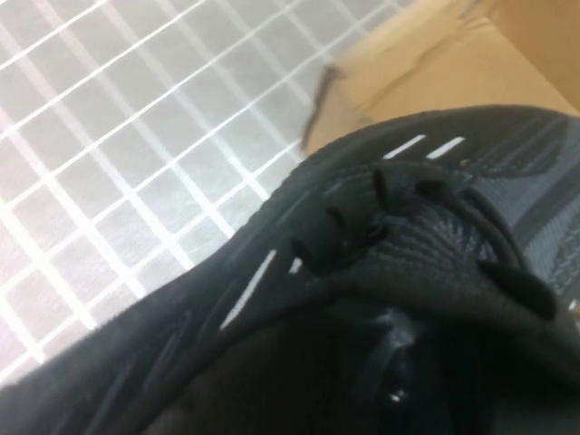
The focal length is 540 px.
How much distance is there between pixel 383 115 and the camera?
0.446m

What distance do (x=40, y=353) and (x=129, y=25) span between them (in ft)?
0.875

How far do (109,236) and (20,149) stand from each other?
97mm

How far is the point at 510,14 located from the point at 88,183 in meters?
0.369

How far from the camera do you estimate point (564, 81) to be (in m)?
0.453

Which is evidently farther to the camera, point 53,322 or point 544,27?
point 544,27

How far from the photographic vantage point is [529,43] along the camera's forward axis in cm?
45.8

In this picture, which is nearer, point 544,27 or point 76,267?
point 76,267

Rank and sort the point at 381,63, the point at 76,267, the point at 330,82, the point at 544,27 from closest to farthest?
1. the point at 330,82
2. the point at 381,63
3. the point at 76,267
4. the point at 544,27

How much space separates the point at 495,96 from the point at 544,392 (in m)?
0.426

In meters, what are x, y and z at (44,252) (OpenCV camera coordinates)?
(-0.174, 0.021, 0.403)

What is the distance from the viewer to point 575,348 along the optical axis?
0.089 meters

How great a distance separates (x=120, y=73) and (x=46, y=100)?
0.061 metres

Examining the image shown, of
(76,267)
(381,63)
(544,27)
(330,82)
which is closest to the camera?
(330,82)

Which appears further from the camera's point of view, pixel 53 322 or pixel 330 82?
pixel 53 322

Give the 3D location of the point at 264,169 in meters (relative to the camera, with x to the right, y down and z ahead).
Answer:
(-0.015, -0.043, 0.434)

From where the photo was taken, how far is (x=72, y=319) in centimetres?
39.4

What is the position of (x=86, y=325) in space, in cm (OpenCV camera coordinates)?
(-14.1, 7.3, 39.4)

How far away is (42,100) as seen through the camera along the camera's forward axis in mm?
431

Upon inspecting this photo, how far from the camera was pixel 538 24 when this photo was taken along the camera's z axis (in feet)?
1.441

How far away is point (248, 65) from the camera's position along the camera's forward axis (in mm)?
454

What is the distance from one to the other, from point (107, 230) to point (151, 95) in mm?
115

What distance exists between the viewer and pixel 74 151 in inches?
16.66
